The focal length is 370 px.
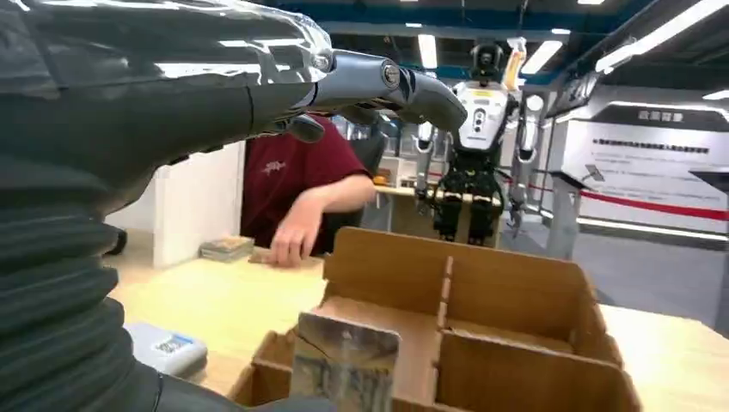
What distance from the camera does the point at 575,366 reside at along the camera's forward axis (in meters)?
0.209

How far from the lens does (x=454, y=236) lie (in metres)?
2.502

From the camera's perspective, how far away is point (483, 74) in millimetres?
2386
